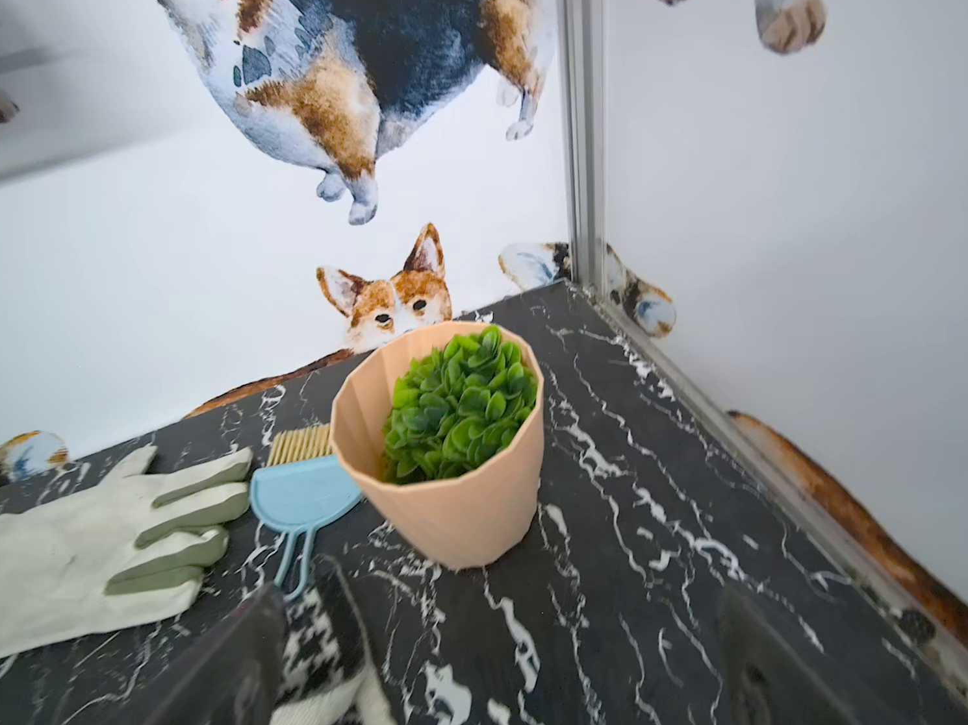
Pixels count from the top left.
### Which way should the end effector shift to line up with the pale blue dustpan, left or right? Answer in a sentence.
I'd say left.

### How far away along the pointing direction is the pale blue dustpan from the gripper fingertips? Tell me briefly.
Close to 22.1 cm.

